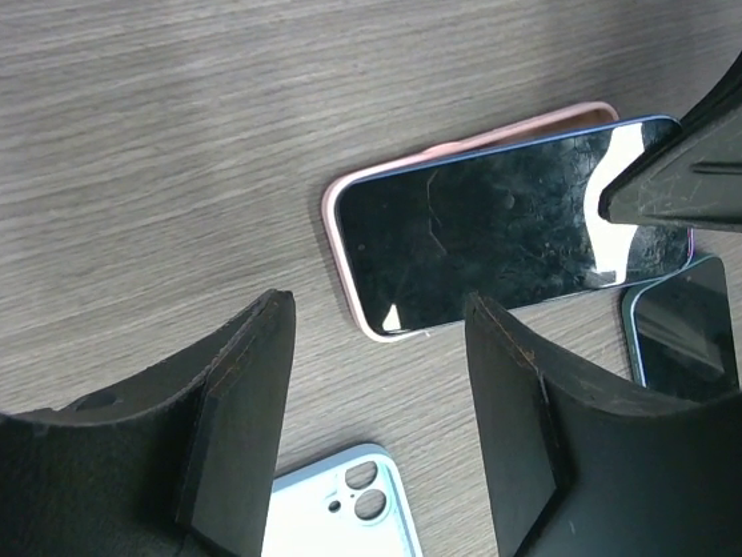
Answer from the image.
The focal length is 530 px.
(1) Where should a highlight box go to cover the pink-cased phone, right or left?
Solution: Right.
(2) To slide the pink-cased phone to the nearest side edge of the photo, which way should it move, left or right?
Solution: Right.
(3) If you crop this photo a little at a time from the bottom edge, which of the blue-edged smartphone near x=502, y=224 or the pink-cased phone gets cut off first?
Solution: The blue-edged smartphone.
